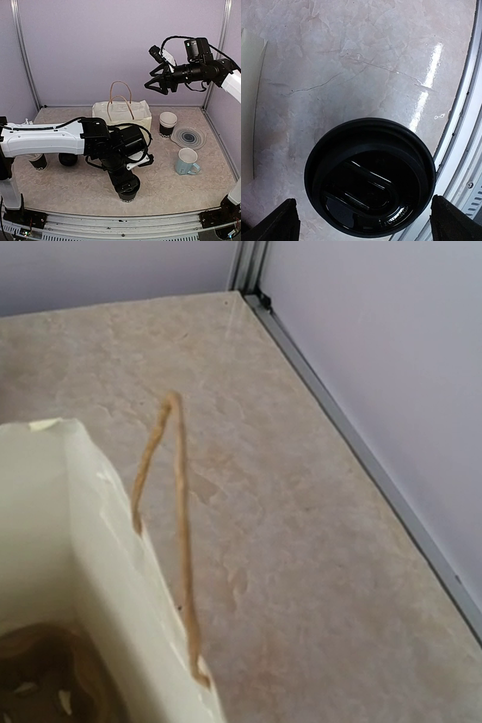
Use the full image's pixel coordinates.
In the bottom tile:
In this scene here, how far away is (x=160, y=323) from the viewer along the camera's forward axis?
79.1cm

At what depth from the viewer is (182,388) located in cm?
71.8

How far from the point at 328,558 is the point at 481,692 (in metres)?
0.197

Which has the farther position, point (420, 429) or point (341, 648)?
point (420, 429)

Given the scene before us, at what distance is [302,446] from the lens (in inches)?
27.39

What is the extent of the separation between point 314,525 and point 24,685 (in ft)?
1.063

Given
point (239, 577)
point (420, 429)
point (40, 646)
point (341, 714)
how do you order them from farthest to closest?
1. point (420, 429)
2. point (239, 577)
3. point (341, 714)
4. point (40, 646)

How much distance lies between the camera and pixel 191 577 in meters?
0.553

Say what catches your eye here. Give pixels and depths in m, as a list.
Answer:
- cardboard cup carrier (26, 690): 0.451 m

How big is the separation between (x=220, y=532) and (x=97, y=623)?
0.210 metres

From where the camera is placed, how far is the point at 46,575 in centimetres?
39.7

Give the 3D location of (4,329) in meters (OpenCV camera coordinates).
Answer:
(-0.298, -0.192, 0.722)

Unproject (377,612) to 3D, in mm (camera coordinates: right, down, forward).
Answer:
(132, 126, 574)

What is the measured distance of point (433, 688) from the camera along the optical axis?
53.3cm

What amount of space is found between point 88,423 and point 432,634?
16.49 inches

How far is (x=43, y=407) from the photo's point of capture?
2.148 feet

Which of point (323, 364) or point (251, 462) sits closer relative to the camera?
point (251, 462)

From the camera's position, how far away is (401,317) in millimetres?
639
